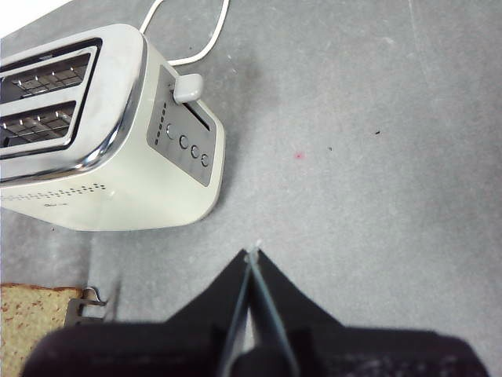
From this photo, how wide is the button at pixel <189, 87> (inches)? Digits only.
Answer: 1.1
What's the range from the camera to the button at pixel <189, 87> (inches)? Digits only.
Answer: 12.8
